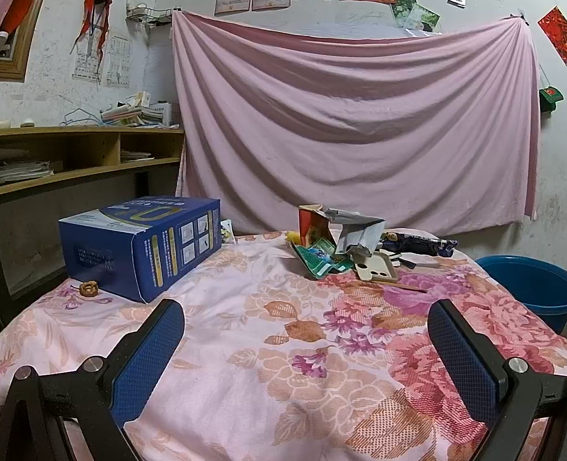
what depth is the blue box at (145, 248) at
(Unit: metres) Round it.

That's 0.26 m.

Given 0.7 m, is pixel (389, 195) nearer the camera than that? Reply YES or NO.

NO.

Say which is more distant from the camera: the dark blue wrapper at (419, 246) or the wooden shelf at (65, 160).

The wooden shelf is further away.

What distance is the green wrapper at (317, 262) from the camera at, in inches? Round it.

Looks like 14 in.

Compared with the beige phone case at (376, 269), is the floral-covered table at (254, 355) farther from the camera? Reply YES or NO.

NO.

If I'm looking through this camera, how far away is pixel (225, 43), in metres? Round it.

Somewhere near 1.15 m.

